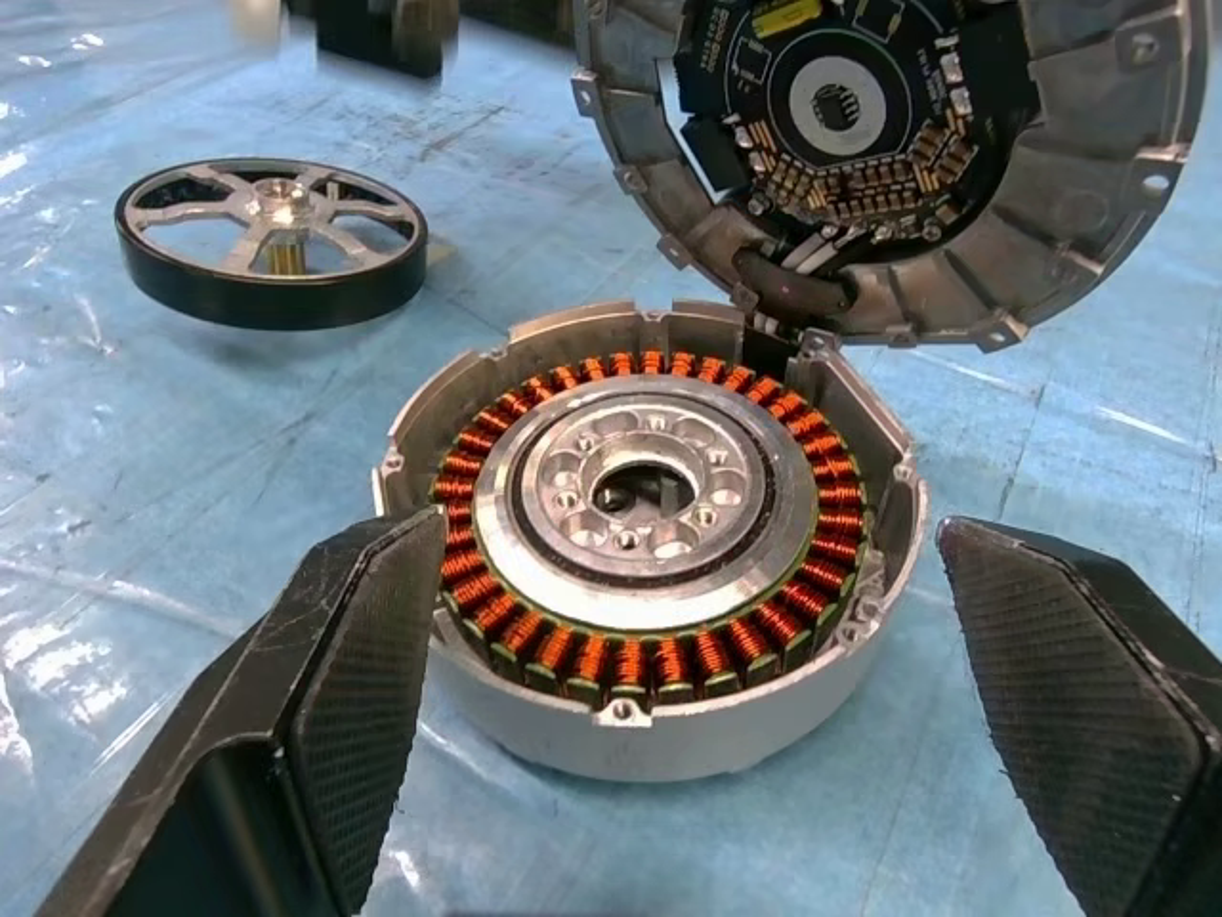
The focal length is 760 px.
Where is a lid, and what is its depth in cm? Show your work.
Location: (884, 170)
Edges: (617, 174), (1179, 174)
Apparent size = 1179 − 617 = 562 px
Actual size ≈ 9.1 cm
Distance = focal length × actual size / apparent size = 760 × 9.1 / 562 = 12.3 cm
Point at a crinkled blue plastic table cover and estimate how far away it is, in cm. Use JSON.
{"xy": [180, 453], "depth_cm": 19.5}
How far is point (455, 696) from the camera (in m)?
0.12
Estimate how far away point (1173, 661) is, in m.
0.07
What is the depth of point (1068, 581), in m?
0.08
